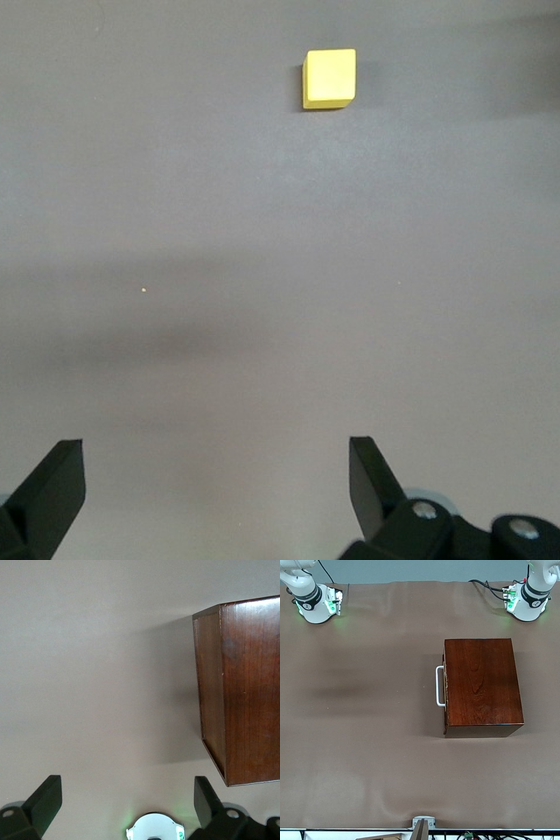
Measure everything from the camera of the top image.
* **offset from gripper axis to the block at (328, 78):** right 9.8 cm, up 23.3 cm
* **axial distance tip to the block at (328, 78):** 32.9 cm
